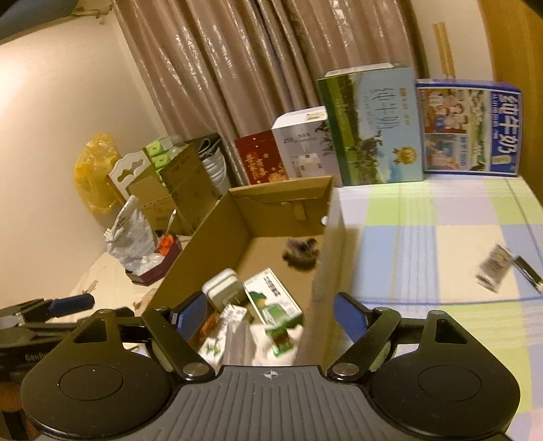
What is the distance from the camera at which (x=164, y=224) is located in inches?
49.07

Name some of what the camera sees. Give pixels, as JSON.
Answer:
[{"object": "small crumpled packet", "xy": [492, 268]}]

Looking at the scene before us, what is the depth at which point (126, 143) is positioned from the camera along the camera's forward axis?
163.7 cm

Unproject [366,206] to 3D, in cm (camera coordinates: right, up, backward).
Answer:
(20.8, 3.2, -53.1)

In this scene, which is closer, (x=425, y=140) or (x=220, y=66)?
(x=425, y=140)

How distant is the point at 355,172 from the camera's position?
0.58 metres

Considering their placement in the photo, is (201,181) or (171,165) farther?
(201,181)

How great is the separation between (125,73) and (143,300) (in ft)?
5.79

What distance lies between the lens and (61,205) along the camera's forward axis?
1187 mm

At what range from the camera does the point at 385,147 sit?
0.52m

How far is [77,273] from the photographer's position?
1272 mm

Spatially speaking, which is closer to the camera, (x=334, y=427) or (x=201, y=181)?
(x=334, y=427)

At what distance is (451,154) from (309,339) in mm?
552

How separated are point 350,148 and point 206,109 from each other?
134.2cm

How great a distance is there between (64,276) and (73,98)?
117.5 centimetres

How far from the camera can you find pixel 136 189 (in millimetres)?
1166

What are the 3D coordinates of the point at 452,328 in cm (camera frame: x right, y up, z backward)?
(6.2, -3.5, -6.5)

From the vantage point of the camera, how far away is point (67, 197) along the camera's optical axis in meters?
1.23
